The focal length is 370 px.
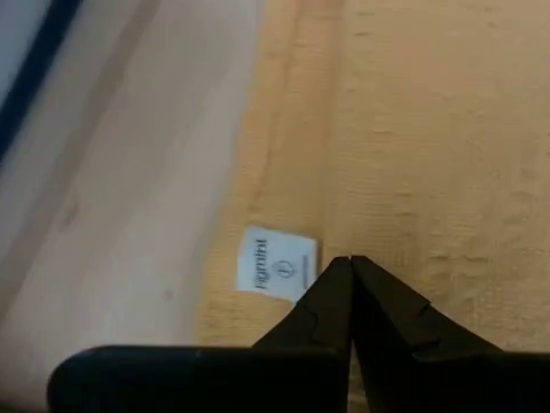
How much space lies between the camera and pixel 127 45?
0.174m

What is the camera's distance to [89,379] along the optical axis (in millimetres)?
37

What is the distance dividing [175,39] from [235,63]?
0.103 ft

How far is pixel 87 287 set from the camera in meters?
0.168

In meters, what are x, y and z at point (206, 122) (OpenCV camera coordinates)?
(-0.028, -0.036, 0.160)

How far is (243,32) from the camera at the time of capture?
0.159 meters

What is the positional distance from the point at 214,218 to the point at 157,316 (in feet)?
0.155

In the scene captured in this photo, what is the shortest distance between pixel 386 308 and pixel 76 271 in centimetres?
14.8

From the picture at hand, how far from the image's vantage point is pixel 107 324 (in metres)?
0.164

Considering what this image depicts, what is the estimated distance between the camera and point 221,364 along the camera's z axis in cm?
3.5

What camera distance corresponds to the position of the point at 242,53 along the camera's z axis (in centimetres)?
15.9

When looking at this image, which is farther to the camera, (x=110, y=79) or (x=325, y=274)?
(x=110, y=79)

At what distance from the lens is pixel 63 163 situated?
17.7 cm

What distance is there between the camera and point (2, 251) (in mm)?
182

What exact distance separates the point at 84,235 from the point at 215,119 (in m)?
0.078

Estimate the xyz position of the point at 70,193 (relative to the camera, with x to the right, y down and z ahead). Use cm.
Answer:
(-9.2, -0.6, 17.5)

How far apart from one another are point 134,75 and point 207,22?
4.1 centimetres

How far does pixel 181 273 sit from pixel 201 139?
57mm

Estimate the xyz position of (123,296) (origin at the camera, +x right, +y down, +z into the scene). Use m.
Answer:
(-0.064, 0.038, 0.163)

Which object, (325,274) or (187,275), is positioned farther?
(187,275)

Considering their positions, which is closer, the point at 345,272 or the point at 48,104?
the point at 345,272
